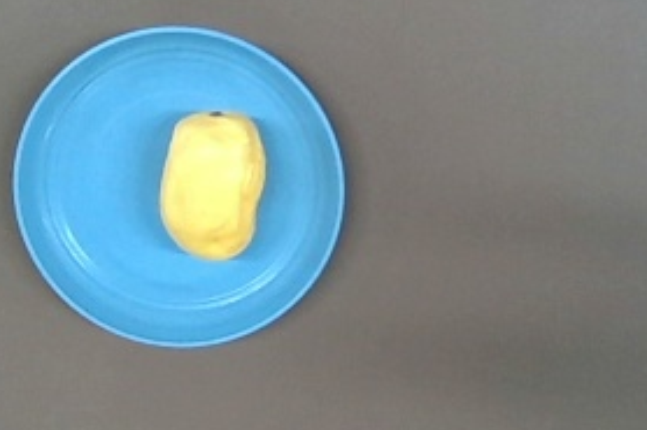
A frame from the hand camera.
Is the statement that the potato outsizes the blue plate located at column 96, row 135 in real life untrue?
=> Yes
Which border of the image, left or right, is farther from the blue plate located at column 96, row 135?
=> Right
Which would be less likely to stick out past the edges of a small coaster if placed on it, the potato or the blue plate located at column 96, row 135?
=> The potato
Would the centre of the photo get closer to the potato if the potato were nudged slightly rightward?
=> Yes
